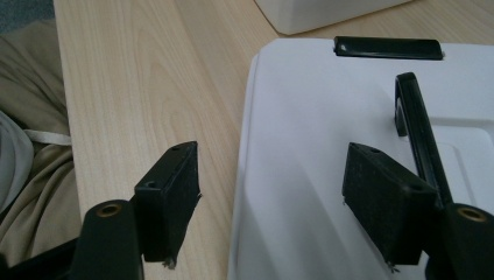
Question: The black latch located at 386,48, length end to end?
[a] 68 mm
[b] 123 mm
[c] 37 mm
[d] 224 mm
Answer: [a]

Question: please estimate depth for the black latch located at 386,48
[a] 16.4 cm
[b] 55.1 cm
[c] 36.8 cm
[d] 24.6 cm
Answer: [a]

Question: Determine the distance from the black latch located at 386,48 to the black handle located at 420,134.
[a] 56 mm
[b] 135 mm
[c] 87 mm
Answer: [c]

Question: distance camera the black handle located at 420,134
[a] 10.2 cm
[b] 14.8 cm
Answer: [a]

